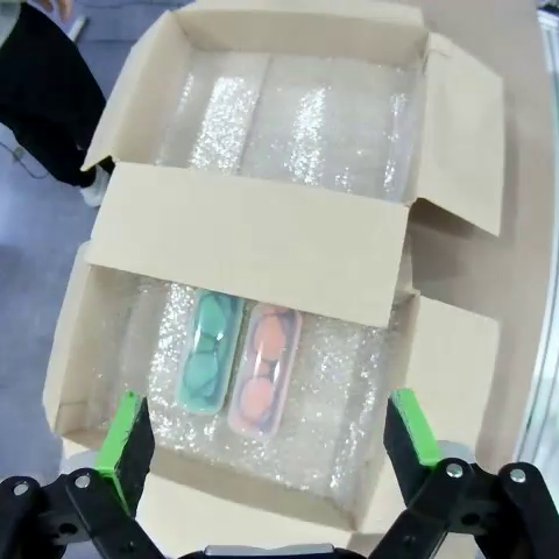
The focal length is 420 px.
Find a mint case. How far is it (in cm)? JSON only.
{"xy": [209, 352], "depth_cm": 50.5}
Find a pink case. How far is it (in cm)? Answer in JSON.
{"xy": [268, 368], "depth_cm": 50.8}
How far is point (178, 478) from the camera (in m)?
0.447
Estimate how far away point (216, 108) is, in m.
0.572
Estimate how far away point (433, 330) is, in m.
0.386
